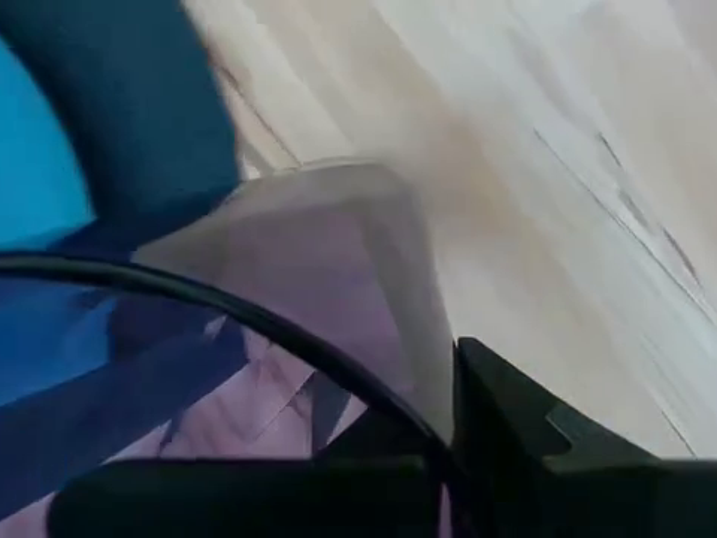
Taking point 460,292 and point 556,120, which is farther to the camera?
point 460,292

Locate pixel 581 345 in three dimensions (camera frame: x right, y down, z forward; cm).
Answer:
(10.5, 3.6, 21.8)

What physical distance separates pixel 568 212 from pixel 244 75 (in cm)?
15.7

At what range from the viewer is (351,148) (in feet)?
0.721

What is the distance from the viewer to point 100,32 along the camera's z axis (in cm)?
22.9

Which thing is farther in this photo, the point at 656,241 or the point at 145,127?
the point at 145,127

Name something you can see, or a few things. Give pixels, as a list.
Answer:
- cup wall (324, 284)

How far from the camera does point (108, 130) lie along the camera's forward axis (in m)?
0.241

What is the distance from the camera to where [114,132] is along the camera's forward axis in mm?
241

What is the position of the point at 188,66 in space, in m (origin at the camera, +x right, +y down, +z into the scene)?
(-0.075, -0.091, 0.224)

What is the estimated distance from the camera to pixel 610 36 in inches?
7.18

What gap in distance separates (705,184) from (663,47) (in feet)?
0.190

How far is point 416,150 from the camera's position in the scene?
0.699 feet

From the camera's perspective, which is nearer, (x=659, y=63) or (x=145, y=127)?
(x=659, y=63)

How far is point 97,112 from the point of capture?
24.0cm

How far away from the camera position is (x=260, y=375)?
265 millimetres

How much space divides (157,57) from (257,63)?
0.152 feet

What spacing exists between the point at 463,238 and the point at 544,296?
4.6cm
